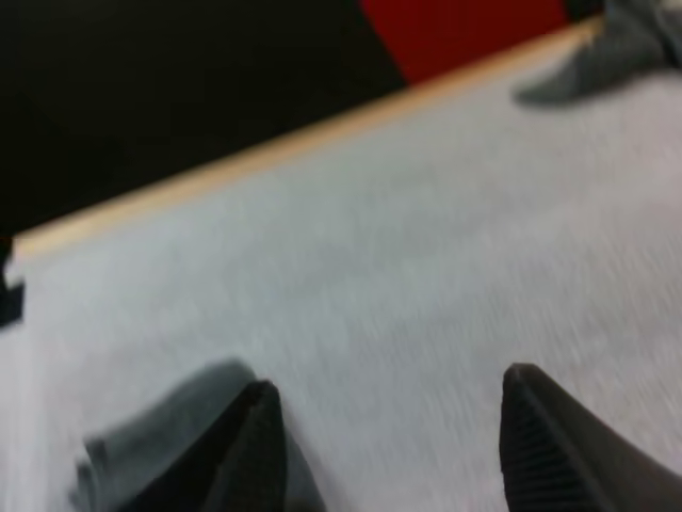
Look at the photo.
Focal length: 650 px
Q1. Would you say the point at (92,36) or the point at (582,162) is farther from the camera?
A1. the point at (92,36)

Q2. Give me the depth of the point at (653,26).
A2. 74.3 cm

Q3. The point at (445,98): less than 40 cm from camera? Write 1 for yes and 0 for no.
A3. 0

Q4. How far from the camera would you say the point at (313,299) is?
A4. 57.8 cm

